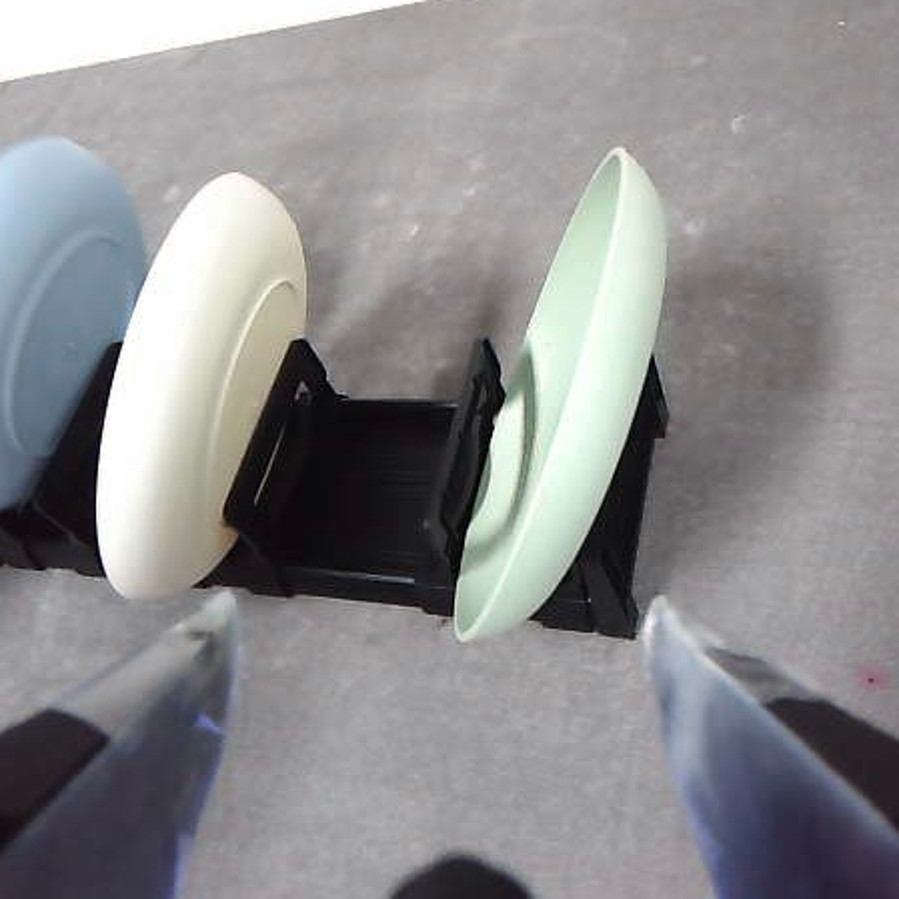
- Distance the end effector must still advance to come level with the white plate seen at (219, 315), in inches?
= 8.9
- which way to nudge the arm for the blue plate seen at (37, 243), left or right
= left
- Relative to the gripper, how far over to the left or right is the white plate seen at (219, 315), in inches? Count right as positive.
= -3.4
